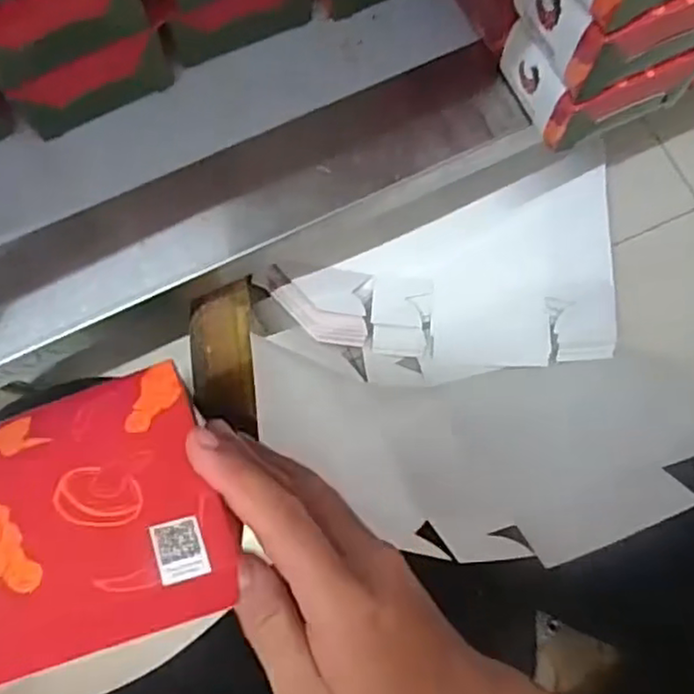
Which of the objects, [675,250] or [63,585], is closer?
[63,585]

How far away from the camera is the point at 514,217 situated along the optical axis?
65.6 centimetres

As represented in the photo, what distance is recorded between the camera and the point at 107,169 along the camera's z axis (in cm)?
51.5

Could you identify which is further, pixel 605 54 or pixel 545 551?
pixel 545 551

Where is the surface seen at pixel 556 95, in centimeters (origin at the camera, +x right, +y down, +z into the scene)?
(14.4, -17.4, 45.0)

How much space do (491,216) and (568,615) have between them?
0.362 metres

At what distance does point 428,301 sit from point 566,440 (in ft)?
0.633

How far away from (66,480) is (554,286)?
1.605ft

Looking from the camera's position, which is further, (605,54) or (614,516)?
(614,516)

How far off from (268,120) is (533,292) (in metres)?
0.296

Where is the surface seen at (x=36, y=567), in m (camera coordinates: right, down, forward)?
(-0.114, 0.080, 0.249)

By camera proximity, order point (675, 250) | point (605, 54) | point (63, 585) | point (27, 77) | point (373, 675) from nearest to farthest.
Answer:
point (63, 585) → point (373, 675) → point (605, 54) → point (27, 77) → point (675, 250)

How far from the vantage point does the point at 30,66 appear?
428 millimetres

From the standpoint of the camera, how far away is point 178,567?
0.845 ft

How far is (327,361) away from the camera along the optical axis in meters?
0.617

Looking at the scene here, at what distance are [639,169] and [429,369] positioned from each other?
0.326m

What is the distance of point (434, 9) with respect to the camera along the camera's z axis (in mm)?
529

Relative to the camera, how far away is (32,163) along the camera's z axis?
501mm

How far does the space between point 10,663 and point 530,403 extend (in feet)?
1.496

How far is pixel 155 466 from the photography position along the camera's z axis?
0.284m

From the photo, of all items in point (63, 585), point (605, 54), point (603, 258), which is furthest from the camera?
point (603, 258)

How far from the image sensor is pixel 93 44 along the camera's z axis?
1.427 ft

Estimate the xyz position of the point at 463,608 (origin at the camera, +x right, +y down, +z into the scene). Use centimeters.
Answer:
(9.0, 20.1, 52.9)
